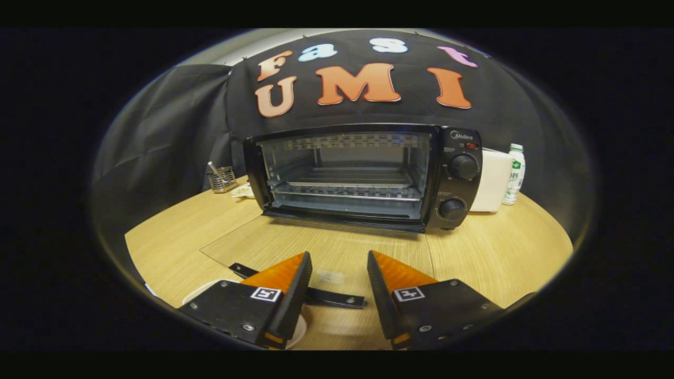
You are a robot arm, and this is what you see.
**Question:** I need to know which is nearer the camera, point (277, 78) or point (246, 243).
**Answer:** Pretty sure it's point (246, 243).

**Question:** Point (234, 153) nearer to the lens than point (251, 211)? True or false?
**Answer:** false

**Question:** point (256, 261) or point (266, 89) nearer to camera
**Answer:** Should be point (256, 261).

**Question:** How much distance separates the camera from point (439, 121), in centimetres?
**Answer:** I'd say 57.0 centimeters.

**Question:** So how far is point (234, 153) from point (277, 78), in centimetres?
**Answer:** Close to 63.3 centimeters.

